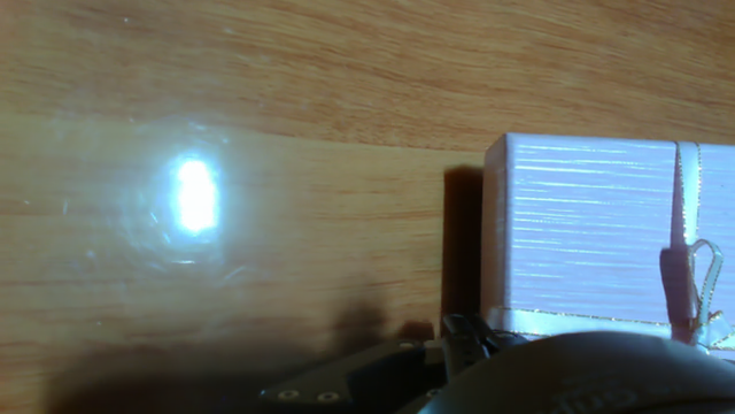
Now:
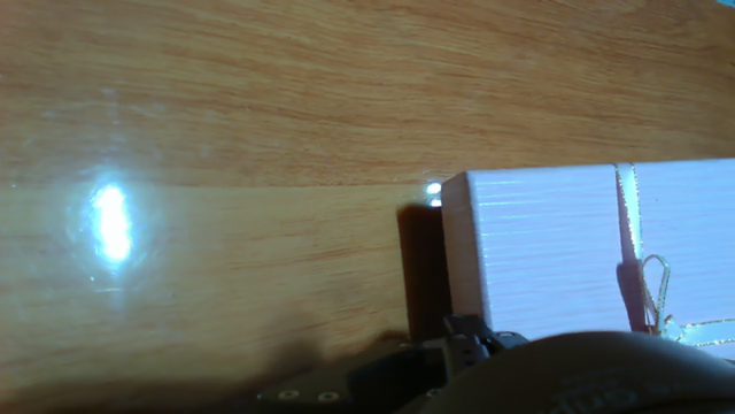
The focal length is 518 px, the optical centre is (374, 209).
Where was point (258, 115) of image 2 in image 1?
[354, 73]
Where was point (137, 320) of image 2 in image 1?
[232, 256]
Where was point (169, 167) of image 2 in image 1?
[269, 116]
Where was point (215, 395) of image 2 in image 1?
[296, 335]
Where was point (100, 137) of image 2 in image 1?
[210, 83]
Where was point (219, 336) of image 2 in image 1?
[304, 280]
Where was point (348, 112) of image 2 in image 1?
[441, 76]
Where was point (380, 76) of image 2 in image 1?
[476, 43]
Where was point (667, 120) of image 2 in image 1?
out of view
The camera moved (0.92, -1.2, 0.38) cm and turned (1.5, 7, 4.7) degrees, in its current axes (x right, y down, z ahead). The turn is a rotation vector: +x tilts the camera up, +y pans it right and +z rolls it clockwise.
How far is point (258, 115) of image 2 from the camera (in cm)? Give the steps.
Match in image 1: (354, 73)
Lens distortion: small
Without the rotation = (354, 73) rotated by (-1.5, -7, -4.7) degrees = (280, 90)
Shift in y = 90 - 115 = -25 px
Pixels from centre = 90 - 209 = -119 px
Depth = (focal length × move down - pixels from centre × move ahead) / shift = (518 × (-1.2) - (-119) × 0.38) / (-25) = (-621.6 - (-45.22)) / (-25) = -576.38 / (-25) = 23.1 cm
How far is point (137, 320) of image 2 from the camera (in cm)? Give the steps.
Match in image 1: (232, 256)
Lens distortion: small
Without the rotation = (232, 256) rotated by (-1.5, -7, -4.7) degrees = (166, 287)
Shift in y = 287 - 320 = -33 px
Pixels from centre = 287 - 209 = 78 px
Depth = (focal length × move down - pixels from centre × move ahead) / shift = (518 × (-1.2) - 78 × 0.38) / (-33) = (-621.6 - 29.64) / (-33) = -651.24 / (-33) = 19.7 cm
